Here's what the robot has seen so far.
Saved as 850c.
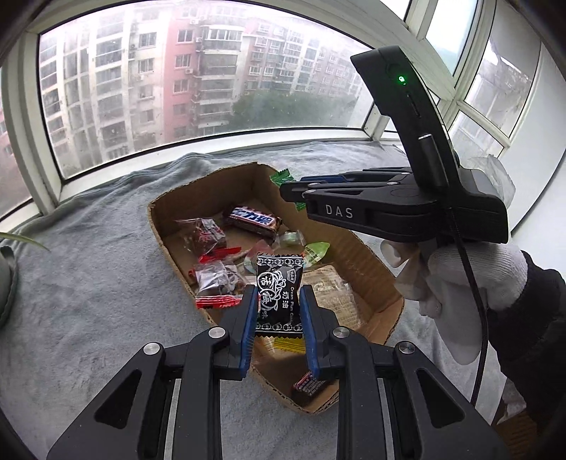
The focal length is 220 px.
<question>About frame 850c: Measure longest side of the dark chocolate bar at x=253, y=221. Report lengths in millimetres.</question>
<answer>about 65mm</answer>
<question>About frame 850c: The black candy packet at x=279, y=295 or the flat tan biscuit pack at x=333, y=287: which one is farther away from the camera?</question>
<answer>the flat tan biscuit pack</answer>
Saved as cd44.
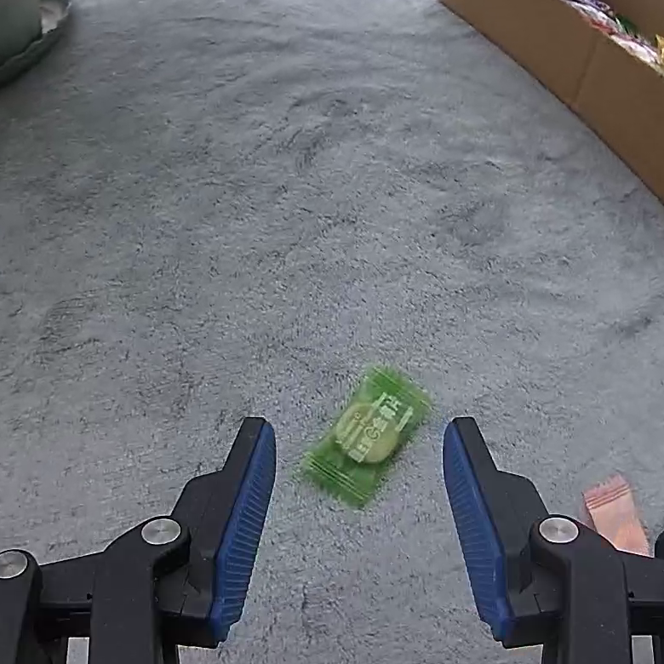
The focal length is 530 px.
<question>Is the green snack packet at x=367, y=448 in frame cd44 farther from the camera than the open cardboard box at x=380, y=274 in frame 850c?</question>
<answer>nope</answer>
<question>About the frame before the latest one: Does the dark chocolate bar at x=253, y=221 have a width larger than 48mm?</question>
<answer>nope</answer>
